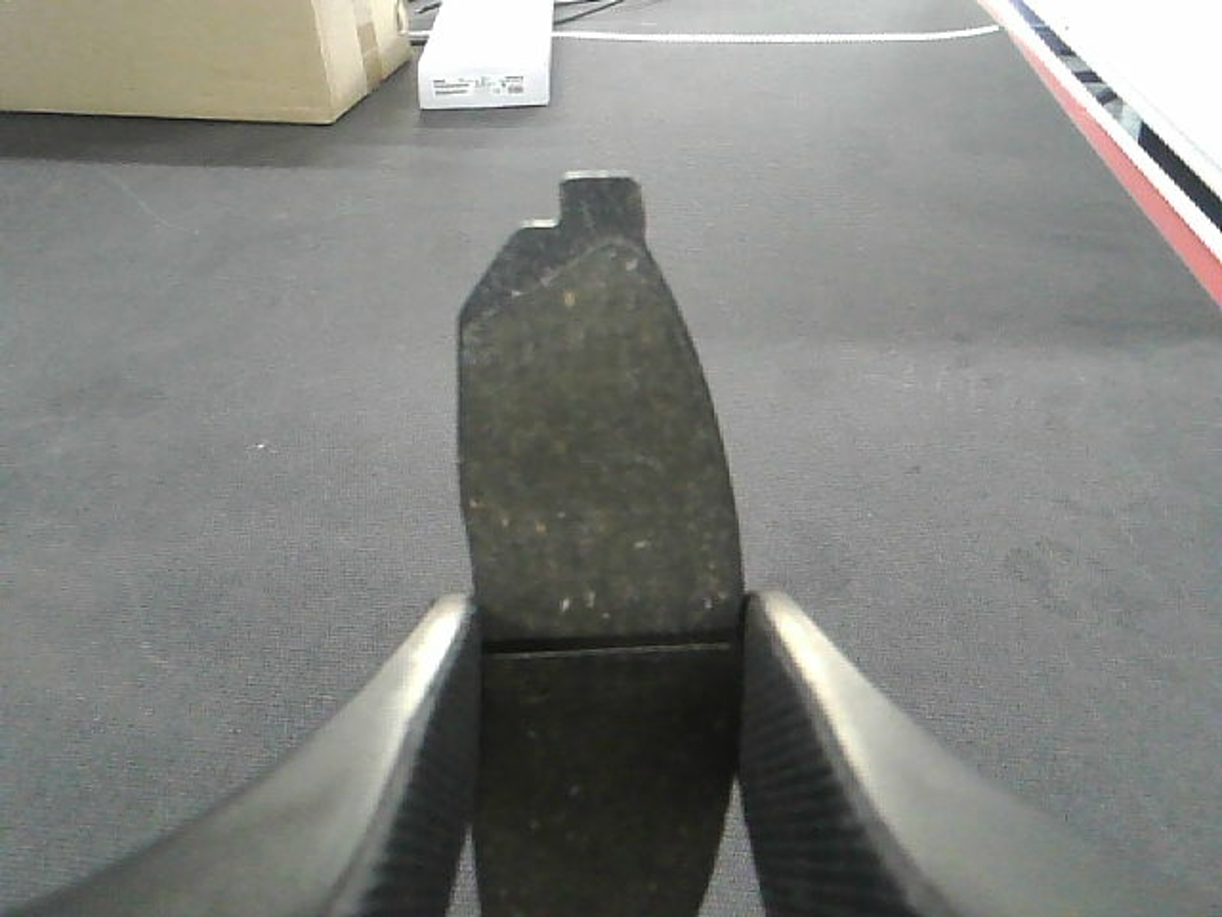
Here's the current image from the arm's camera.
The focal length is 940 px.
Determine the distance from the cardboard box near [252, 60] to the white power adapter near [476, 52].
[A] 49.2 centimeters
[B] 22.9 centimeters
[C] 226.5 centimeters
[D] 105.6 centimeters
[B]
